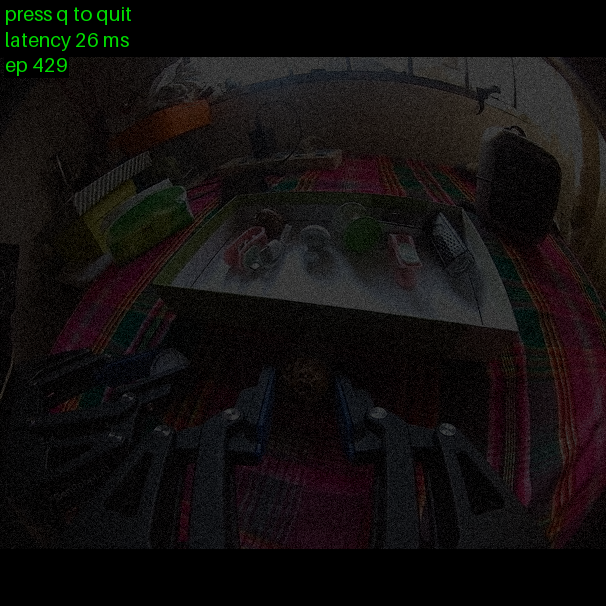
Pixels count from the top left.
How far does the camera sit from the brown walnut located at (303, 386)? 4.1 inches
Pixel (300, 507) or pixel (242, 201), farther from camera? pixel (242, 201)
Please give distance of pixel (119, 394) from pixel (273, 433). 3.3 inches
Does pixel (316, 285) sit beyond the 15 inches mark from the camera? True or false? false
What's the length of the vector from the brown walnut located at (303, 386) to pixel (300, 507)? 2.5 inches
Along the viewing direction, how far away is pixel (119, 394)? 3.3 inches
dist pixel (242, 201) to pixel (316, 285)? 5.6 inches
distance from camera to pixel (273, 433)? 4.4 inches
